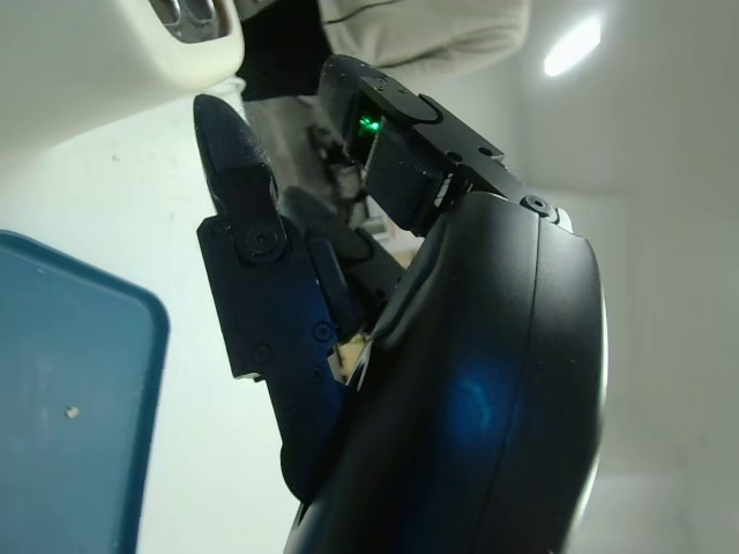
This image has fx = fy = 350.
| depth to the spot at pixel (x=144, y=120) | 0.341 meters |
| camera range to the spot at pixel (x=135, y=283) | 0.309 meters |
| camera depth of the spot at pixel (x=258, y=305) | 0.075 meters |
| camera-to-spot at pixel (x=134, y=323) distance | 0.302 meters |
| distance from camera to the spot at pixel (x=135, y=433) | 0.287 meters |
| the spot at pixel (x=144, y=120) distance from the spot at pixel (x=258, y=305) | 0.362 meters |
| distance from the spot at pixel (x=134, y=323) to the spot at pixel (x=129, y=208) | 0.103 meters |
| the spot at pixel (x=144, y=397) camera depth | 0.300 meters |
